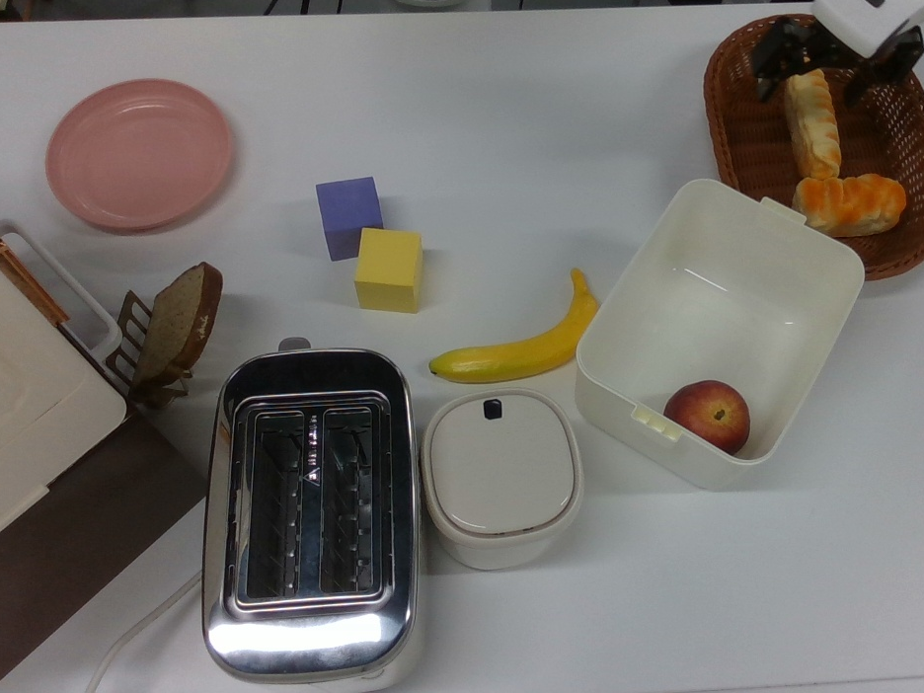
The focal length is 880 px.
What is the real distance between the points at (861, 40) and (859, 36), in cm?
0.4
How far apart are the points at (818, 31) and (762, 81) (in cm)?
8.4
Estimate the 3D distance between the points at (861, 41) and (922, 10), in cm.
5.8
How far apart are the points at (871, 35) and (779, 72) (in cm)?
15.5
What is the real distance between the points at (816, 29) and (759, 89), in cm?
9.2
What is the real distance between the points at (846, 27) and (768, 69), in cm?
14.3
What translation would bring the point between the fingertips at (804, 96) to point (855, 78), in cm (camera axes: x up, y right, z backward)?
1.3, 4.6, 1.6
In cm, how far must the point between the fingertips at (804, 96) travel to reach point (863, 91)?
5.6
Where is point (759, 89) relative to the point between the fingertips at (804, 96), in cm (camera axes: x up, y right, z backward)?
0.1, -5.2, 2.3
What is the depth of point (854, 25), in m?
0.693
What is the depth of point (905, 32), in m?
0.754
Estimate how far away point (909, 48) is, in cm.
81.2
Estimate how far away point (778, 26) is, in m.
0.805
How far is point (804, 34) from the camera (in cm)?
80.0
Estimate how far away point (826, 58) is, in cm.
81.0
